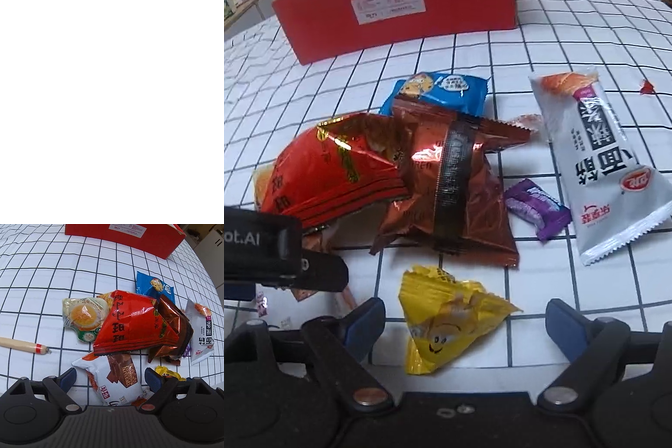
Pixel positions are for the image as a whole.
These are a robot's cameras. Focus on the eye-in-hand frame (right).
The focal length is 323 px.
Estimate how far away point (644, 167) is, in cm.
15.0
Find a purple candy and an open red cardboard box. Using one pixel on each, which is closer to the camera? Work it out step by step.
Purple candy: pixel (535, 207), depth ≈ 18.4 cm
Open red cardboard box: pixel (396, 14), depth ≈ 28.9 cm
Depths: 18.4 < 28.9
Closer to the camera: purple candy
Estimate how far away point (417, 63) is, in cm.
29.4
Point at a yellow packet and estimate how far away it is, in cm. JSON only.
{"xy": [447, 317], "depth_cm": 12.4}
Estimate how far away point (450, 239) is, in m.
0.162
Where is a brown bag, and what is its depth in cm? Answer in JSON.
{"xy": [451, 187], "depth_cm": 15.3}
